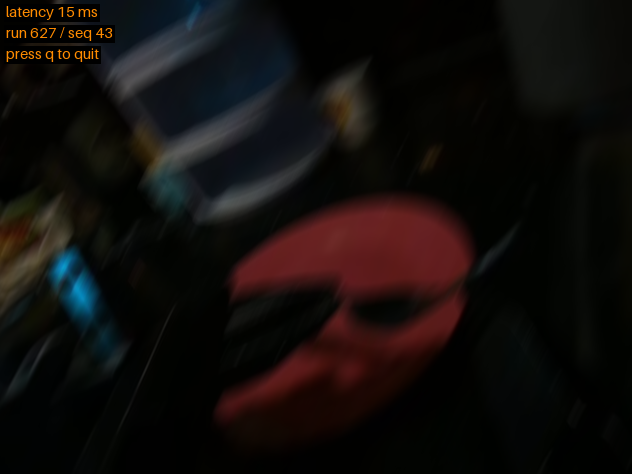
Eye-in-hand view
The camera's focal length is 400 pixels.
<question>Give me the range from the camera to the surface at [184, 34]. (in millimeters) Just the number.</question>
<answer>450</answer>
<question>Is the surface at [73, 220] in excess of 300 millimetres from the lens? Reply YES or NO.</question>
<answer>YES</answer>
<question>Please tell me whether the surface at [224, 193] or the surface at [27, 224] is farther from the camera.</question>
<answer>surface at [27, 224]</answer>
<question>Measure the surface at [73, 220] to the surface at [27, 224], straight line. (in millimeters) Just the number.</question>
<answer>223</answer>
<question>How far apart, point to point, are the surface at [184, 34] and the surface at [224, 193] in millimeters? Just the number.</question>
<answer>223</answer>
